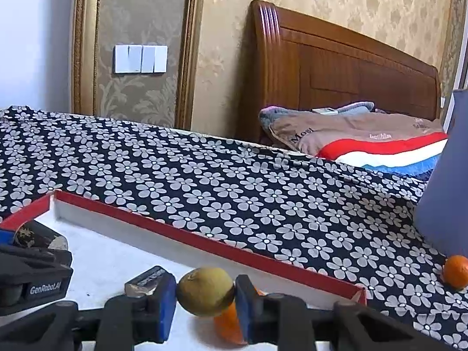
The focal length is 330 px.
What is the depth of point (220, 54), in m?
1.120
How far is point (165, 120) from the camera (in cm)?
110.8
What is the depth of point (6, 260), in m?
0.129
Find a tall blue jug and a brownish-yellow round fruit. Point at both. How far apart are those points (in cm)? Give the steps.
Tall blue jug: at (467, 206), depth ~ 33.2 cm
Brownish-yellow round fruit: at (206, 291), depth ~ 13.6 cm
Gap in the image plane ~ 35.5 cm
Depth gap = 33.2 - 13.6 = 19.6 cm
Distance = sqrt(gap in the image plane**2 + depth gap**2) = sqrt(35.5**2 + 19.6**2) = 40.6 cm
